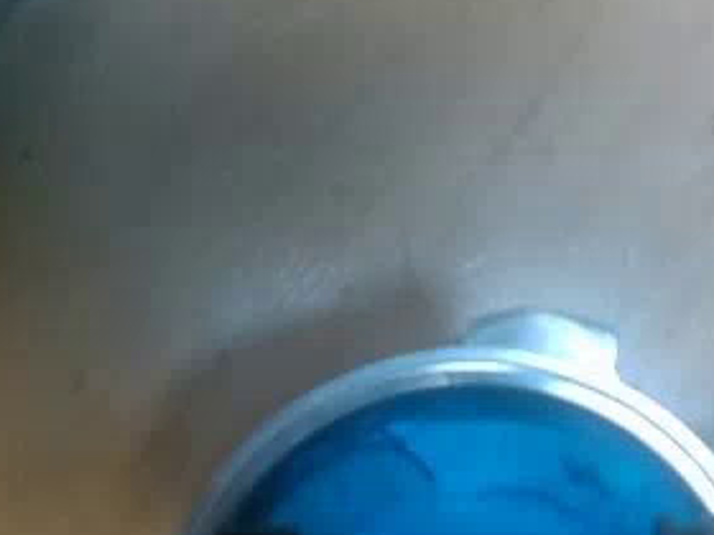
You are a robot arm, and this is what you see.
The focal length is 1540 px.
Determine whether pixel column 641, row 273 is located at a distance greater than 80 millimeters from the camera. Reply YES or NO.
YES

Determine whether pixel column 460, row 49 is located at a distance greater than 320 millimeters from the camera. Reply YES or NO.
NO

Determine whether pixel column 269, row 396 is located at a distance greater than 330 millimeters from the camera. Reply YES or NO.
NO

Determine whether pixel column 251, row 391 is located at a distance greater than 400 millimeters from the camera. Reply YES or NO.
NO

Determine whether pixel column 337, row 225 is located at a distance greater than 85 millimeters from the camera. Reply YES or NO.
YES

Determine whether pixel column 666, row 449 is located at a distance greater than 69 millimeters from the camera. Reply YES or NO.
YES

